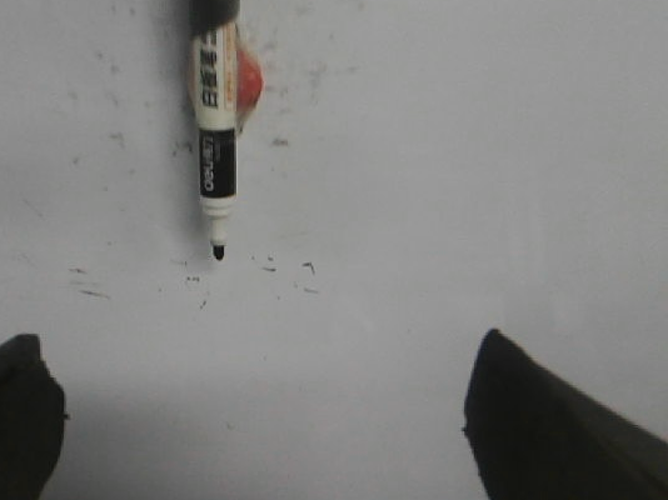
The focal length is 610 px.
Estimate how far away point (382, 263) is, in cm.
29.0
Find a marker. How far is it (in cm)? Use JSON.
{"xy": [210, 9], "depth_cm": 21.3}
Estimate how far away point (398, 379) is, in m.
0.319
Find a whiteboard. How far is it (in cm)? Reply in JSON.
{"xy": [455, 145], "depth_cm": 26.7}
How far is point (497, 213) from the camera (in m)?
0.280
